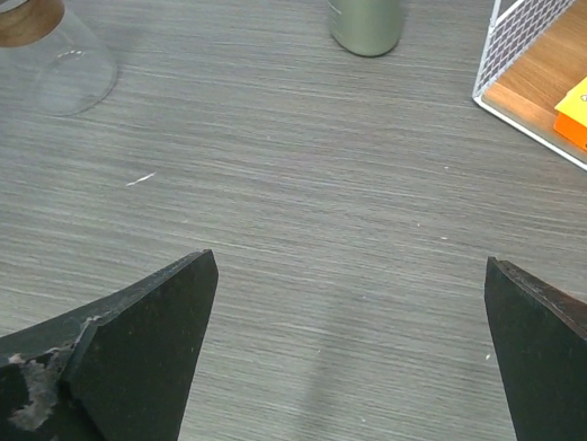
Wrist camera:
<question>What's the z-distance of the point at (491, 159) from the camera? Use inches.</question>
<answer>about 15.0 inches</answer>
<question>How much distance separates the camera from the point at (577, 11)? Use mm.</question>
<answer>about 427 millimeters</answer>
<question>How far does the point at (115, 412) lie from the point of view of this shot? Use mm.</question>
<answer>about 96 millimeters</answer>
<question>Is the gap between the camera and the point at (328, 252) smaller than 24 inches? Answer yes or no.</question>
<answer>yes</answer>
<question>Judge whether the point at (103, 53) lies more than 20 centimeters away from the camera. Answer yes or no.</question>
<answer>yes</answer>
